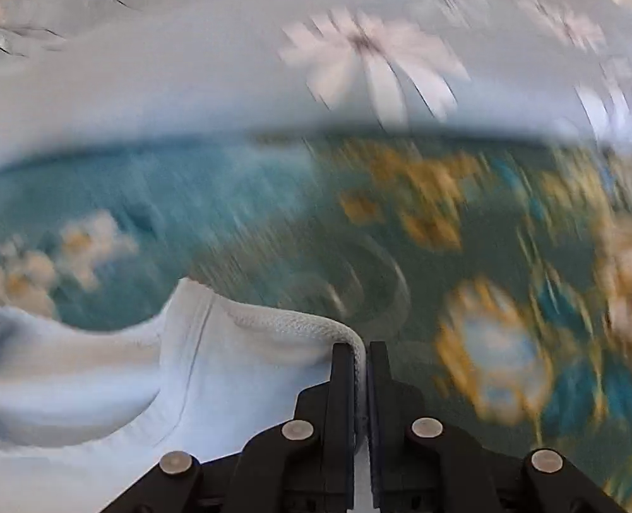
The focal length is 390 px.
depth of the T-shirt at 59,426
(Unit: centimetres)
17.2 cm
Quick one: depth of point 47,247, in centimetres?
29.9 cm
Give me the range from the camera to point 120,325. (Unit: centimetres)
23.9 cm
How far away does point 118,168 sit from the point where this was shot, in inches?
14.0 in
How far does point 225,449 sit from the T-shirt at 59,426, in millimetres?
113 mm
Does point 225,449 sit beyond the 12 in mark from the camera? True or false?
false
